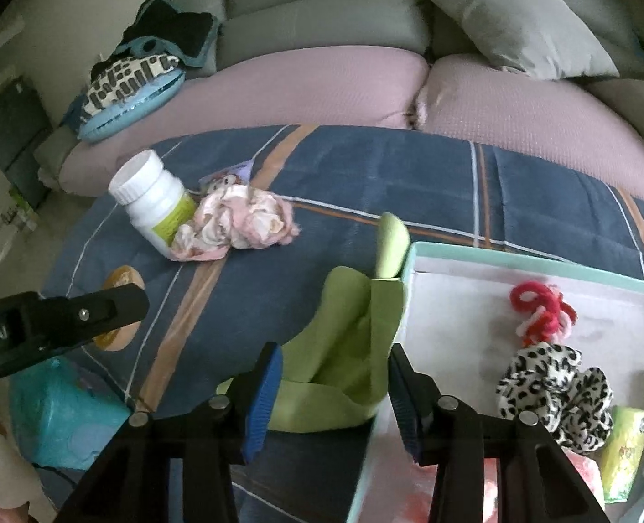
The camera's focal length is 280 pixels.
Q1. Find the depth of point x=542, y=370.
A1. 8.6 centimeters

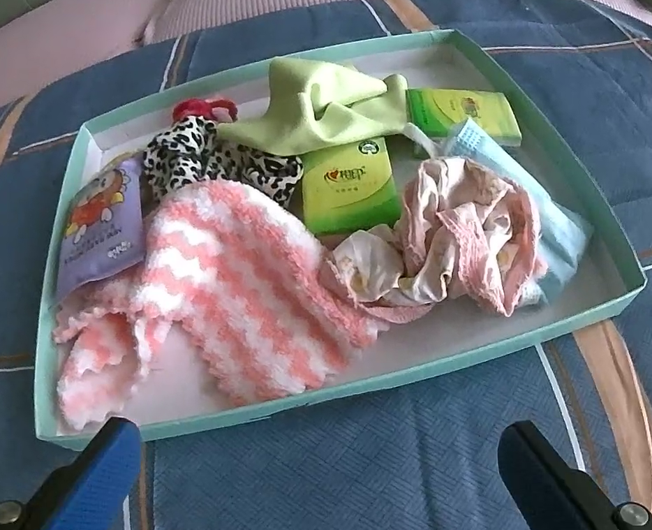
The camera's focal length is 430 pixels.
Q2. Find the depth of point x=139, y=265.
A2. 18.5 centimeters

